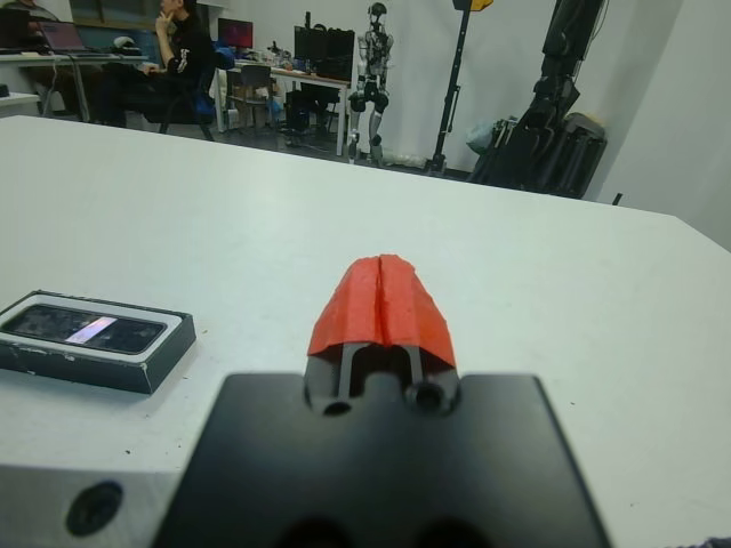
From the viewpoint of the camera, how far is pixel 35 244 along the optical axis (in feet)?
0.967

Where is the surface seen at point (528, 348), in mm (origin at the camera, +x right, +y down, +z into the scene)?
(119, 41, 267)

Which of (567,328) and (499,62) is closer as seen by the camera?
(567,328)

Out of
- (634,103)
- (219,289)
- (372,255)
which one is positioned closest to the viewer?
(219,289)

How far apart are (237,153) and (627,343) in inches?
25.08

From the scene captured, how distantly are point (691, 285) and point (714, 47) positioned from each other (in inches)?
71.85

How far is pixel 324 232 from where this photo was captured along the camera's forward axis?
1.281 feet

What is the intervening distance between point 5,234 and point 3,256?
0.150ft

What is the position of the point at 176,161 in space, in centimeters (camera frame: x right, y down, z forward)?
(-31.0, -20.8, 52.6)

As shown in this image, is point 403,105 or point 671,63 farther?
point 403,105

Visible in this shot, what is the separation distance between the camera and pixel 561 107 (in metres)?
1.621

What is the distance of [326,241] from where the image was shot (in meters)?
0.374

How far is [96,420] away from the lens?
172 millimetres

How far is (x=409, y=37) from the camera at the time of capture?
8.610 ft

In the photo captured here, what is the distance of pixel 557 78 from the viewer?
1.527 metres

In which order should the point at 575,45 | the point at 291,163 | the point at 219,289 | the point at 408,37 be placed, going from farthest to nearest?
the point at 408,37
the point at 575,45
the point at 291,163
the point at 219,289

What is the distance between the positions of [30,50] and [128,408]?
11.387 ft

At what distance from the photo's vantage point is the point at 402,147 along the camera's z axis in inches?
119.52

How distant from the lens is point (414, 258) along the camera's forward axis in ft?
1.200

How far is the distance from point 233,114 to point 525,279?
3.455 metres

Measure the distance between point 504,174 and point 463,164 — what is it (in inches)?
50.88

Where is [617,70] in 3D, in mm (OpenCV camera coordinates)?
(1490, -1397, 2071)

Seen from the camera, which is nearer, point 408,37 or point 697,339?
point 697,339
